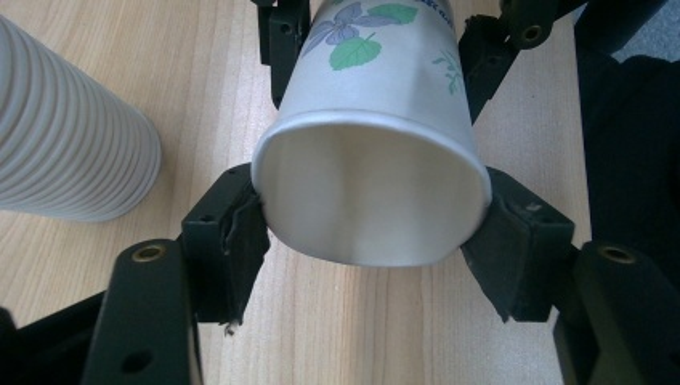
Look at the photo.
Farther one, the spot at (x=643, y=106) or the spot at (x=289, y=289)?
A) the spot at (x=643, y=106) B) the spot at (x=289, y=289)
A)
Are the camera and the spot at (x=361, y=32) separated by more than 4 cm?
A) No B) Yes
B)
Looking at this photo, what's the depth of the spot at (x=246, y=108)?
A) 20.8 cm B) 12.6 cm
A)
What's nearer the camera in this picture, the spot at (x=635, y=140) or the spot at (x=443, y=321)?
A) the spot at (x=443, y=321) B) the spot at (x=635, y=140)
A)
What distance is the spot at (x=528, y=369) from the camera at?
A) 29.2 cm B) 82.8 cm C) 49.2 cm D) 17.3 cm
D)
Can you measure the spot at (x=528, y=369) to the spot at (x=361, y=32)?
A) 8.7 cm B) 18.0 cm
B)
